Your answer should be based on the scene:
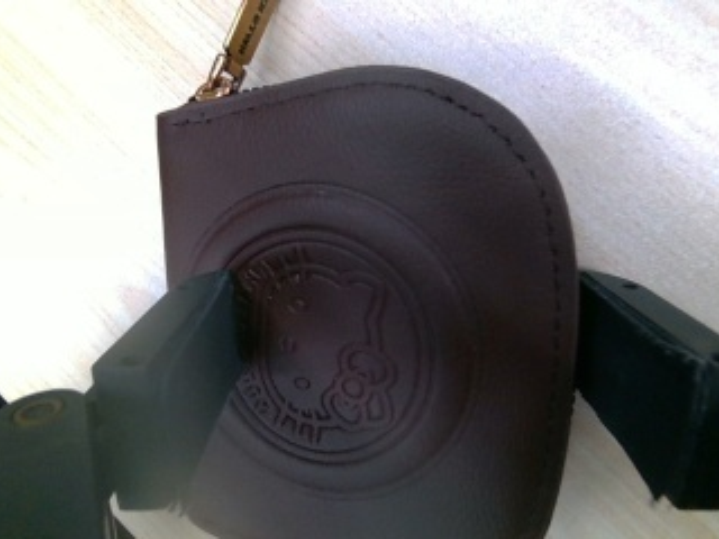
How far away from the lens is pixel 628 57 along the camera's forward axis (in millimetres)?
91

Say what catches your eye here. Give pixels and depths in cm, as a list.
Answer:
- pouch (378, 279): 8.8 cm

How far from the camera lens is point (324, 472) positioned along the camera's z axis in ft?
0.329

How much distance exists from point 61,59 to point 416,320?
0.121 metres

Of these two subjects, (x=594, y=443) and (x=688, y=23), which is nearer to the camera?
(x=688, y=23)

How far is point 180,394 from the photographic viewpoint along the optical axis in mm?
68

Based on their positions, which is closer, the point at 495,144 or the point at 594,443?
the point at 495,144

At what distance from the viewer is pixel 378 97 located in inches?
3.26

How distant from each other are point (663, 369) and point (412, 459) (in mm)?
48

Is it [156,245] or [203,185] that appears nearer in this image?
[203,185]

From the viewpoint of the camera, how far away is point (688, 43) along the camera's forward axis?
0.287 ft

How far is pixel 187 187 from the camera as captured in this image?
9.9cm

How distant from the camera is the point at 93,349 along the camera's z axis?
0.151 meters

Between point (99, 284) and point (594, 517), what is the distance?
0.479 ft

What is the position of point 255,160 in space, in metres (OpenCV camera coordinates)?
(-0.020, -0.021, 0.093)

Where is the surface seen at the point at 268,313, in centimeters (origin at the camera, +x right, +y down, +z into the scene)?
(-1.8, 0.9, 9.6)

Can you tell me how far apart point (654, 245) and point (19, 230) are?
0.570 feet

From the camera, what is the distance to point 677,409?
6.3 cm
